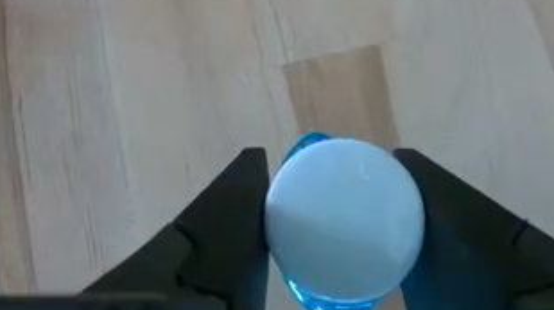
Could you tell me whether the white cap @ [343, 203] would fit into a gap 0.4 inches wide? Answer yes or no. no
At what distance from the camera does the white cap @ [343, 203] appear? roughly 80 millimetres
